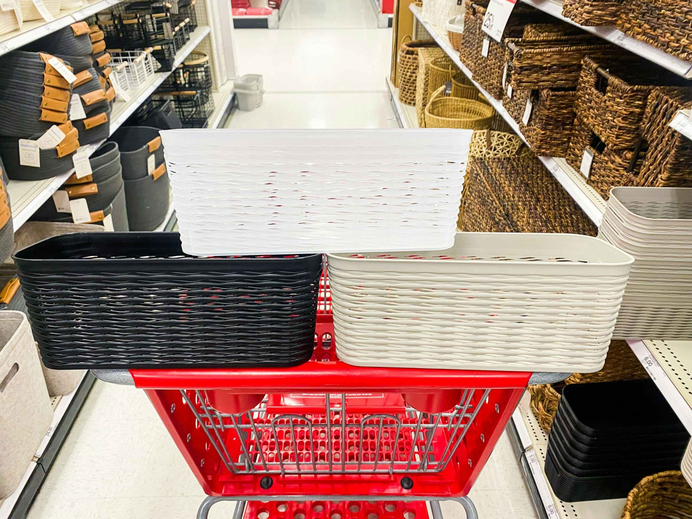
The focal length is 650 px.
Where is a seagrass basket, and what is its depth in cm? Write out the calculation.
Pixel: (456, 113)
Endpoints: (425, 108), (492, 117)
Apparent size = sqrt((492 - 425)**2 + (117 - 108)**2) = 68 px
Actual size ~ 29.8 cm
Depth = focal length * actual size / apparent size = 650 * 29.8 / 68 = 284.9 cm
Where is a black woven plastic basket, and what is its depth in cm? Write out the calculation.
Pixel: (164, 303)
Endpoints: (25, 293), (315, 313)
Apparent size = sqrt((315 - 25)**2 + (313 - 293)**2) = 291 px
Actual size ~ 37.3 cm
Depth = focal length * actual size / apparent size = 650 * 37.3 / 291 = 83.3 cm
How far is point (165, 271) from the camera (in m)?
0.799
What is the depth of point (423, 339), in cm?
84.2
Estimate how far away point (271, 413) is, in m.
1.175
